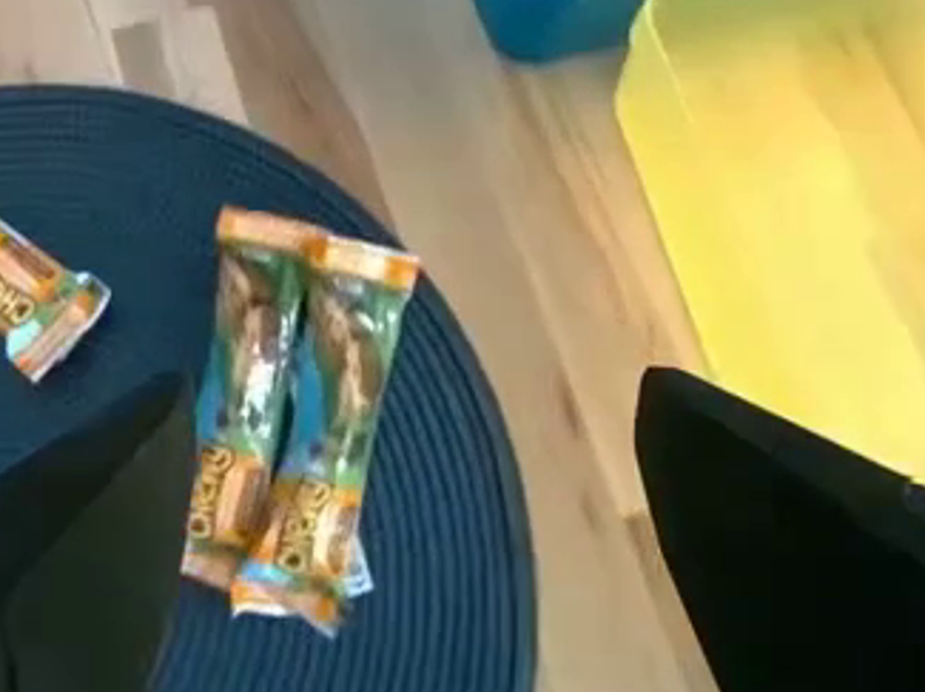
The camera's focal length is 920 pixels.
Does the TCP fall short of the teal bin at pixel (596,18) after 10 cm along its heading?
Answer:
Yes
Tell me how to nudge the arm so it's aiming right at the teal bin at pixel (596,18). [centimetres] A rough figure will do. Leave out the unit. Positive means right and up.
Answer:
(9, 1)
